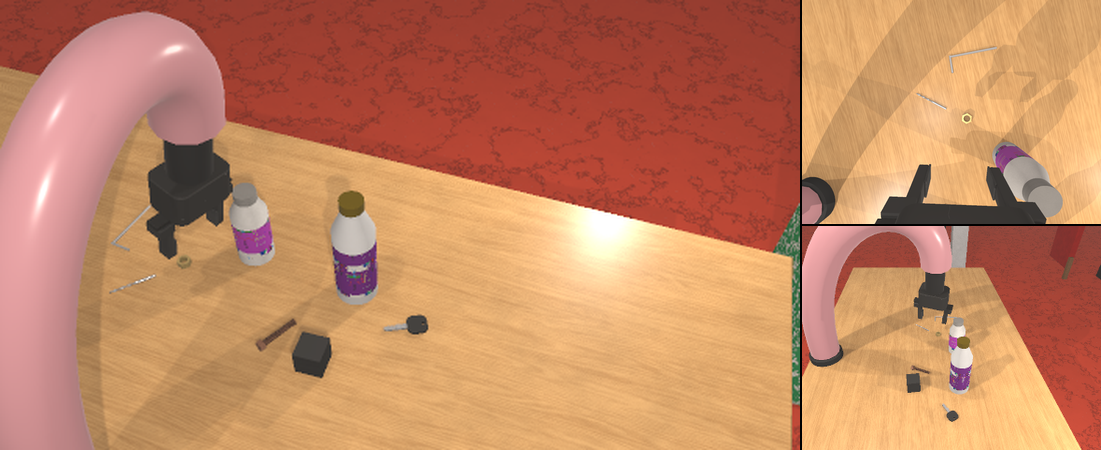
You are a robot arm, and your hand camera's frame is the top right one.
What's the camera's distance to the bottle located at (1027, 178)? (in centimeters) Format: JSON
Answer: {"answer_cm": 14.1}
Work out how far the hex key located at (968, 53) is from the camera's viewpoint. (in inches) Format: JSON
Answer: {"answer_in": 9.1}
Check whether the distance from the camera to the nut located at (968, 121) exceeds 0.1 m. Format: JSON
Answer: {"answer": true}
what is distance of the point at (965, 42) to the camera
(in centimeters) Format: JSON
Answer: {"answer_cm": 23.4}
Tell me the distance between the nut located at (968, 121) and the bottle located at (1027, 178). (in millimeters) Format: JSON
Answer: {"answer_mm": 116}
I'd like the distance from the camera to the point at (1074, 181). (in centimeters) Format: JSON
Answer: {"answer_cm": 23.0}
